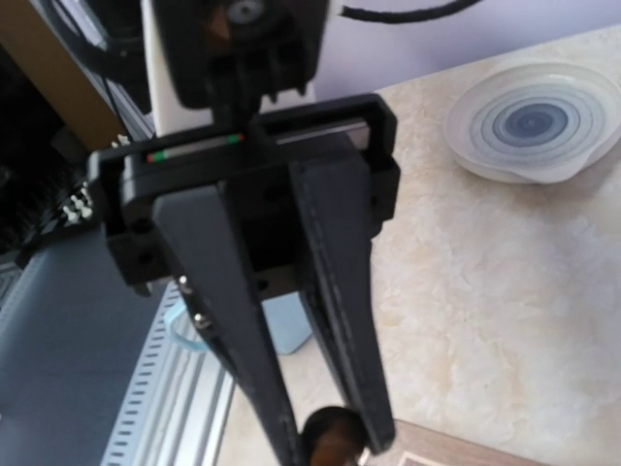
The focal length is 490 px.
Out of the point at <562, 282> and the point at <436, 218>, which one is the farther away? Looks like the point at <436, 218>.
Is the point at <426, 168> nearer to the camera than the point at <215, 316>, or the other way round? I'd say the point at <215, 316>.
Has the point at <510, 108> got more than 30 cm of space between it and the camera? Yes
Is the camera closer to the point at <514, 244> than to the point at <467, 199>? Yes
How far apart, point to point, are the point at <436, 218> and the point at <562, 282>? Roughly 13.8 cm in a straight line.
